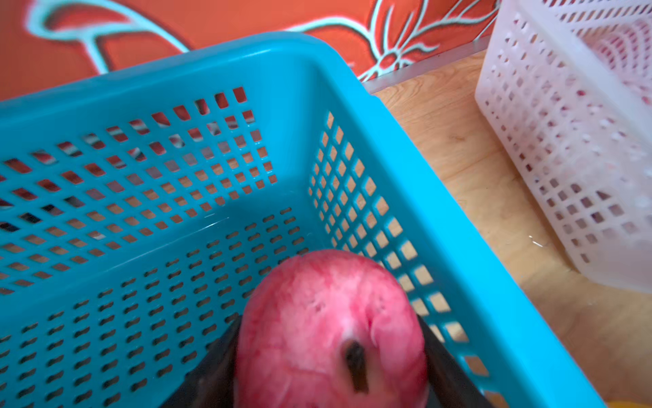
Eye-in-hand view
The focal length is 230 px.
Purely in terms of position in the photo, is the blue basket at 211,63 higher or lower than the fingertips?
higher
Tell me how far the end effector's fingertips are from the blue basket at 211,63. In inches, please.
5.0
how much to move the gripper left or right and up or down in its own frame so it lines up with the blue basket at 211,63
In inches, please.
left by 2.3 / up by 3.6
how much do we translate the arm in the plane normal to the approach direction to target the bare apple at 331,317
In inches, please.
right by 0.0 / up by 1.2
